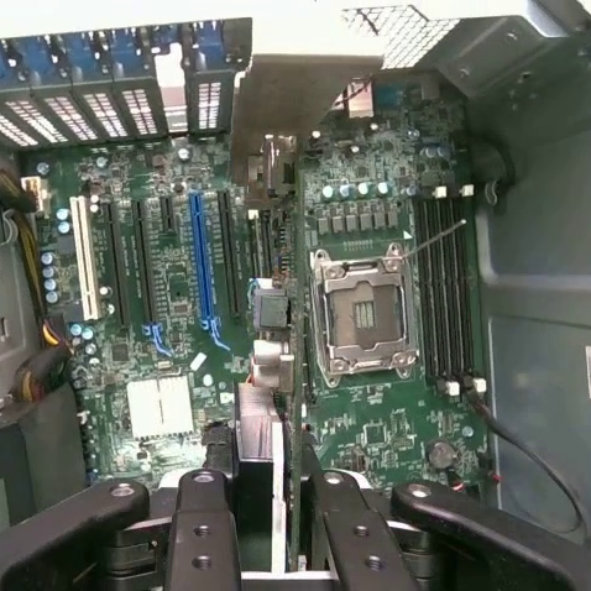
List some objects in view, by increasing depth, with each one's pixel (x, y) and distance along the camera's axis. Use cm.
black memory slot: [109, 213], 33.9 cm
black memory slot: [139, 208], 34.2 cm
black memory slot: [167, 210], 34.3 cm
blue expansion slot: [209, 322], 34.5 cm
black memory slot: [225, 214], 34.6 cm
black memory slot: [265, 223], 34.7 cm
green motherboard: [152, 254], 34.9 cm
black memory slot: [460, 208], 35.6 cm
silver CPU socket: [364, 309], 35.8 cm
black memory slot: [429, 312], 36.1 cm
black memory slot: [455, 315], 36.3 cm

